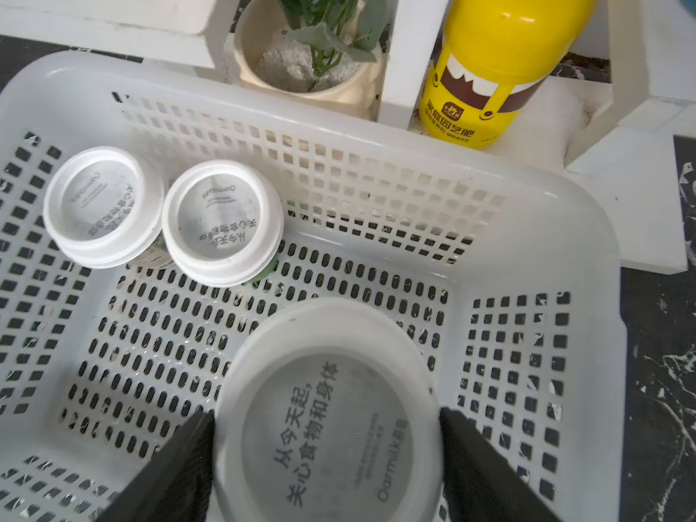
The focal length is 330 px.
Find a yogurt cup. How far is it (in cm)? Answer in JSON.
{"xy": [329, 456], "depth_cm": 8.3}
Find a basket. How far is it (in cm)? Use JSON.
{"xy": [536, 193], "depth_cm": 17.5}
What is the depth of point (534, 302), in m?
0.192
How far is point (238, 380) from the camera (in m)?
0.087
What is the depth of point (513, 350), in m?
0.196
